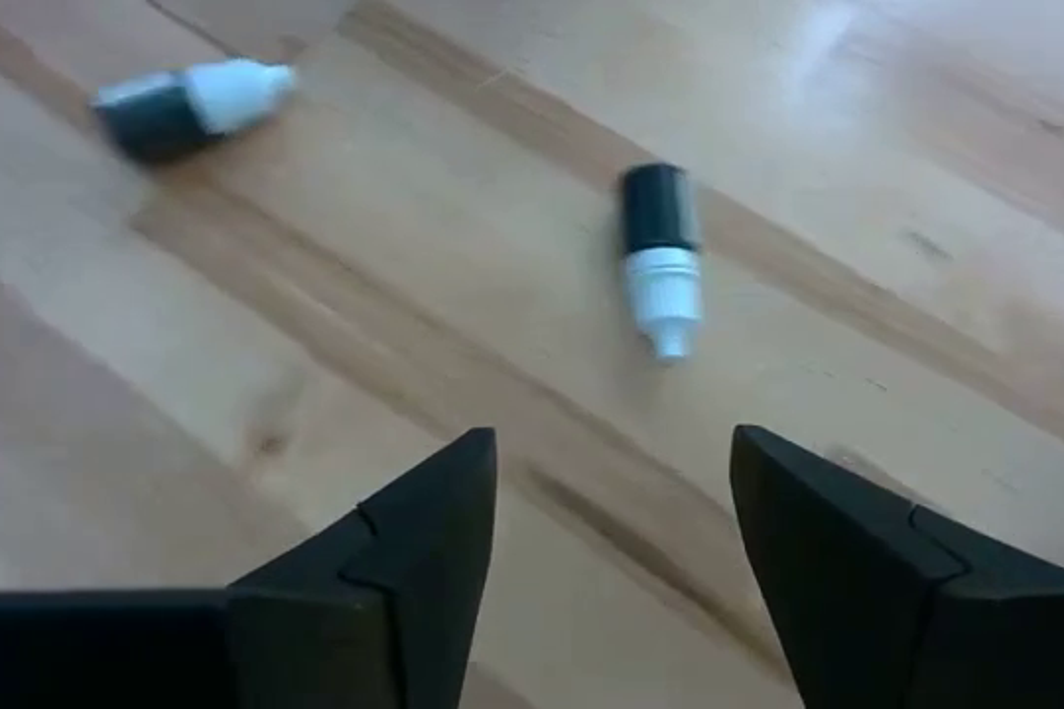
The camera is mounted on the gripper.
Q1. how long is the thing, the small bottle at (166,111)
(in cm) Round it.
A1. ~5 cm

